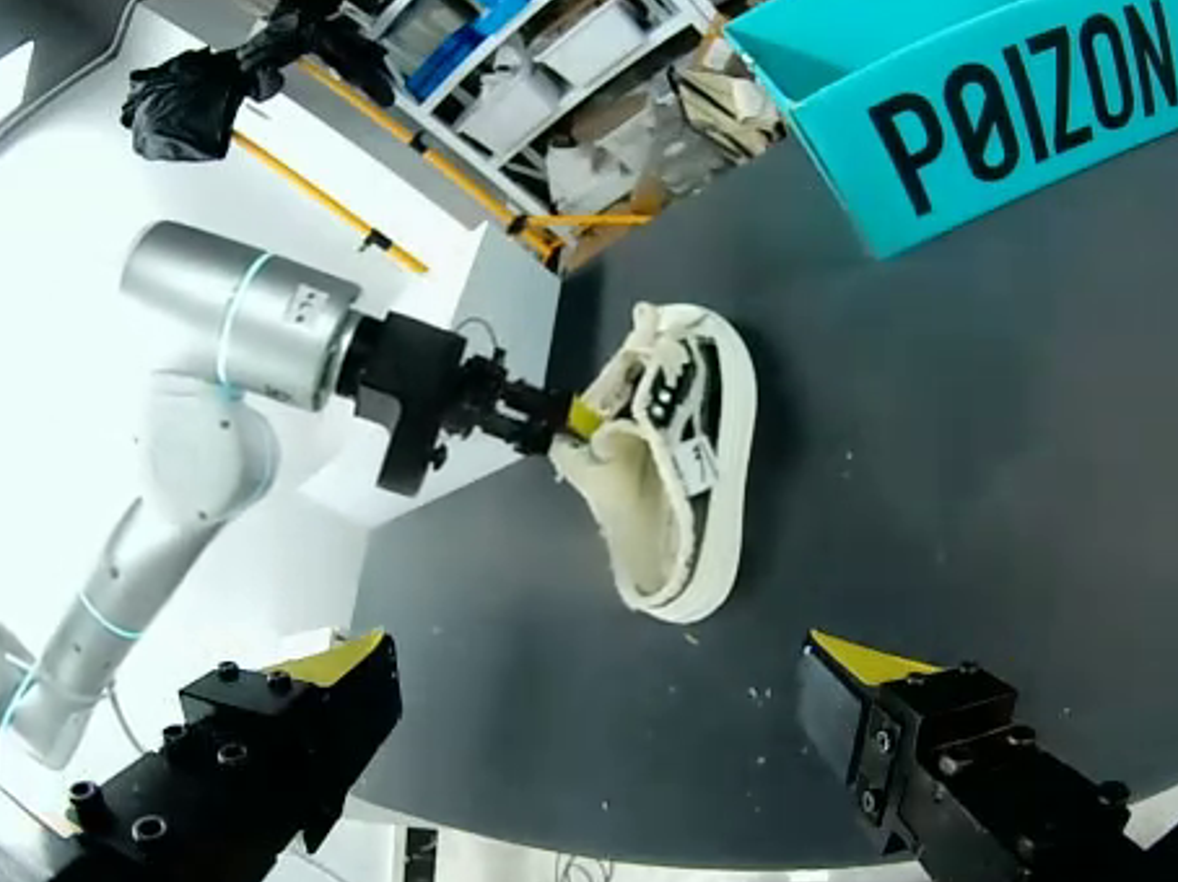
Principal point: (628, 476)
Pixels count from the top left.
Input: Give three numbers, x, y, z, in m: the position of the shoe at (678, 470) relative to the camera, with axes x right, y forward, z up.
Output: (0.047, 0.336, -0.011)
